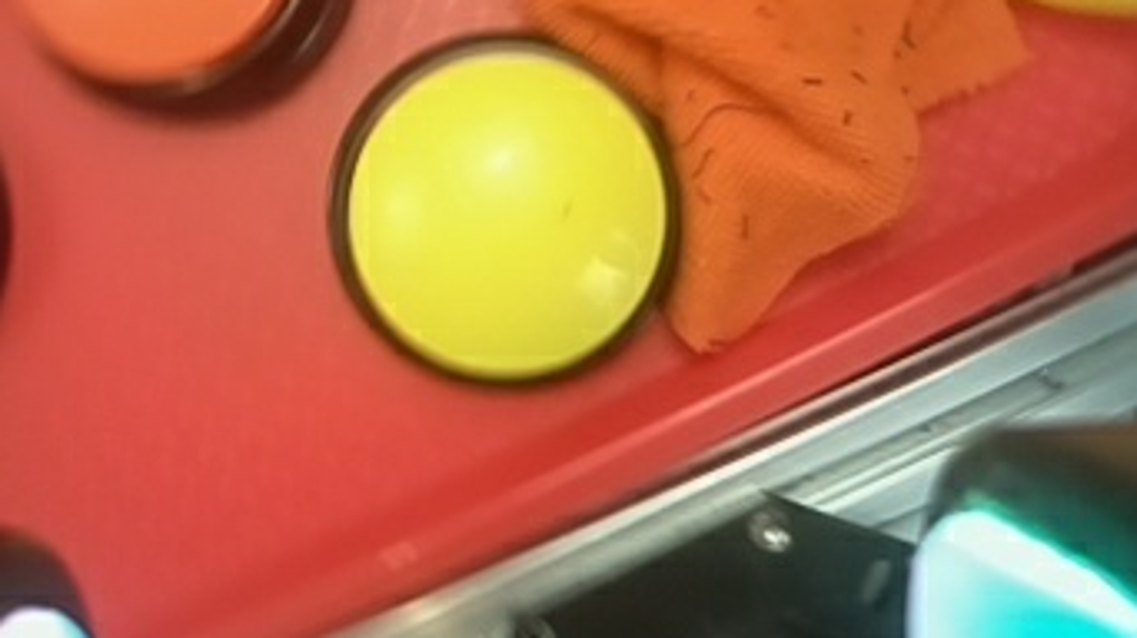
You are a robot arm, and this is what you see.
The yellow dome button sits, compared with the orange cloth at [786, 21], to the left in the photo.
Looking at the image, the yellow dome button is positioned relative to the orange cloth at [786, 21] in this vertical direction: down.
